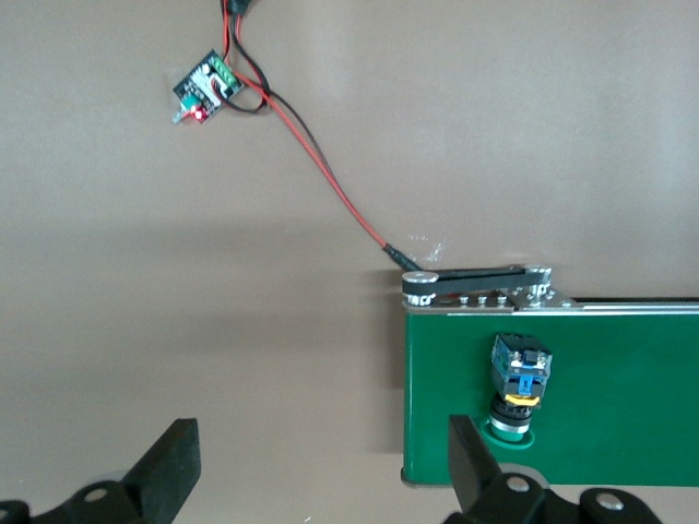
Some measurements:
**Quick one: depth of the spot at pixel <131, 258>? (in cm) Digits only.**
38.8

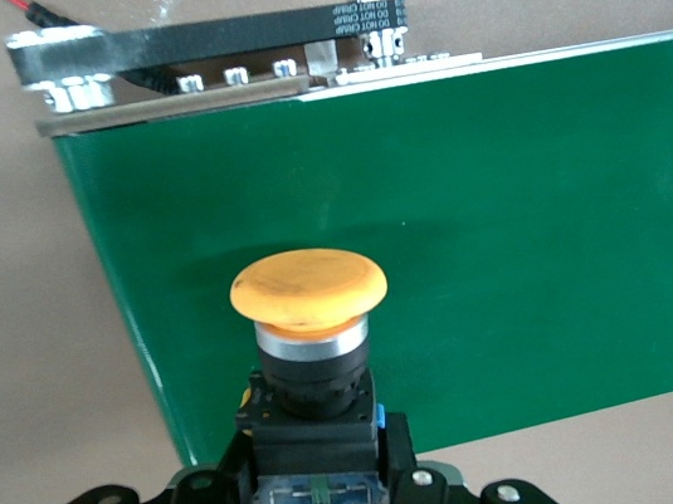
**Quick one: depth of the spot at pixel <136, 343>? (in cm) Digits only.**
17.4

